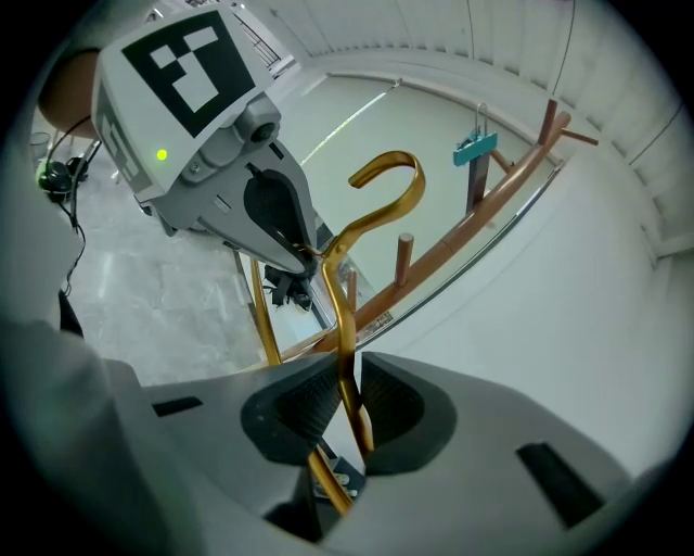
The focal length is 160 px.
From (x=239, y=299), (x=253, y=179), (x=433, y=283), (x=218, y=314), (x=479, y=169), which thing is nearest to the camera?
(x=253, y=179)

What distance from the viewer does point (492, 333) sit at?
21.96 inches

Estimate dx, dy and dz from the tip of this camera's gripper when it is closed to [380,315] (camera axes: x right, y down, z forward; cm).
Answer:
(5.8, 1.8, 15.5)

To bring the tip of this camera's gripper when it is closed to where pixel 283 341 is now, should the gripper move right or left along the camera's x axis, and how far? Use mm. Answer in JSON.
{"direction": "left", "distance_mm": 410}

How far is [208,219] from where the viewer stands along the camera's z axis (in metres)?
0.078

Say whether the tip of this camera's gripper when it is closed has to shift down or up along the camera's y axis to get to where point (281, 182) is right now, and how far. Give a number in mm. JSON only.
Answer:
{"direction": "up", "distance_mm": 128}

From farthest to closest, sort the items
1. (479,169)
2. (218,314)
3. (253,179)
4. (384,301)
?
1. (218,314)
2. (384,301)
3. (479,169)
4. (253,179)

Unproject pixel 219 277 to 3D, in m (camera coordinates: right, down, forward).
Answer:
(-1.130, 0.045, 1.211)

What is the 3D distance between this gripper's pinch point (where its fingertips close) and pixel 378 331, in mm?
944

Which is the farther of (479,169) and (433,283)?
(433,283)

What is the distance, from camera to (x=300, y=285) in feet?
3.858

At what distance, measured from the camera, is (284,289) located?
106.1 cm

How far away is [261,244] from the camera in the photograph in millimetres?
113

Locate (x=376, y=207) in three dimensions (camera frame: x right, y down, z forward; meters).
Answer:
(0.195, -0.452, 1.097)

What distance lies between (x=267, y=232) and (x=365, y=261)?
989 mm

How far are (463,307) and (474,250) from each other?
390 mm

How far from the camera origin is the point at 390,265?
1.008 m

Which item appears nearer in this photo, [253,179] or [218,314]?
[253,179]

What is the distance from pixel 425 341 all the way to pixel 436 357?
0.308 feet

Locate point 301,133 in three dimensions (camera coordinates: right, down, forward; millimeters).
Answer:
(-608, -1798, 1694)

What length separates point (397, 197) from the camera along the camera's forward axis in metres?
1.039

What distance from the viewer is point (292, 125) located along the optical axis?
6.108 ft

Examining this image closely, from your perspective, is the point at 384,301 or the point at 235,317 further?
the point at 235,317

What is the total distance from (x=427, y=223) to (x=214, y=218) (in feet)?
3.480

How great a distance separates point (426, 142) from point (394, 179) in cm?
42.0

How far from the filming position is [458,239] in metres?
0.212

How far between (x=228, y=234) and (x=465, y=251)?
1050 millimetres
